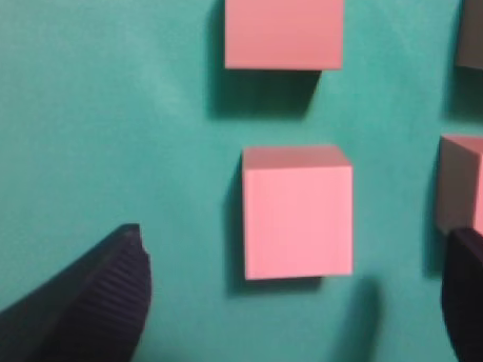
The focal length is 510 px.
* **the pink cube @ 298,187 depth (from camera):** 141mm.
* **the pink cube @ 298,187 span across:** 30mm.
